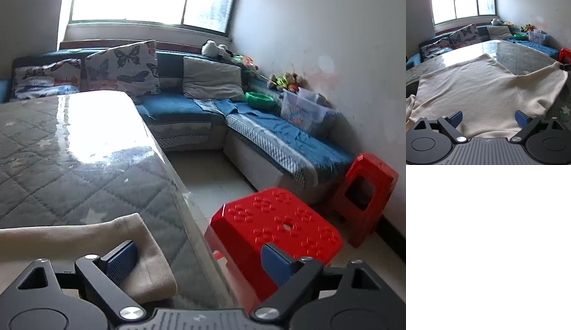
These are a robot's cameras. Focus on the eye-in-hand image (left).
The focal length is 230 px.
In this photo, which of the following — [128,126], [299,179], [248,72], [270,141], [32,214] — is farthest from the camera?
[248,72]

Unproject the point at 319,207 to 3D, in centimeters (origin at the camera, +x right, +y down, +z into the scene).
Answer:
(79.8, 27.0, 141.8)

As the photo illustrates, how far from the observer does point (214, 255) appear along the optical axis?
18.2 cm

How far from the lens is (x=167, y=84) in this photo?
2053mm

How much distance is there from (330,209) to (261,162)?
0.576 metres

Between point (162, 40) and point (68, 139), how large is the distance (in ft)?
8.822

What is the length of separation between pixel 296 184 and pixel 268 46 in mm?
1827

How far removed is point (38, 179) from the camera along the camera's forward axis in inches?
8.23

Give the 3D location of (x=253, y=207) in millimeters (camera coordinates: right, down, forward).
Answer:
(128, 107, 568)

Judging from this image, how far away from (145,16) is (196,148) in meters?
1.990

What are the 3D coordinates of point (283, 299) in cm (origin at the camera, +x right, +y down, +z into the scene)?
(2.6, 4.1, 6.0)

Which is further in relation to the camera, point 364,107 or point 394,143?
point 364,107

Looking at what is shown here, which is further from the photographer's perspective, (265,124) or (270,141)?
(265,124)

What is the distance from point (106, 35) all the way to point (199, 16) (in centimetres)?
124.5

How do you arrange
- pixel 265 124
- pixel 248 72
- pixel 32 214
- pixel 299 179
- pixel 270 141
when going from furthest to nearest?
pixel 248 72, pixel 265 124, pixel 270 141, pixel 299 179, pixel 32 214

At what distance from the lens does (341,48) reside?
4.953 ft

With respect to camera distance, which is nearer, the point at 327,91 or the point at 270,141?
the point at 270,141

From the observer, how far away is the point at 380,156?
1.324m

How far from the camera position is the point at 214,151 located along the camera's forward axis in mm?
1875

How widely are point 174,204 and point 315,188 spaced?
4.121 ft

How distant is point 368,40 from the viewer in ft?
4.136

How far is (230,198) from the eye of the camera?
1392mm

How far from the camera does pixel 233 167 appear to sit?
5.688 feet
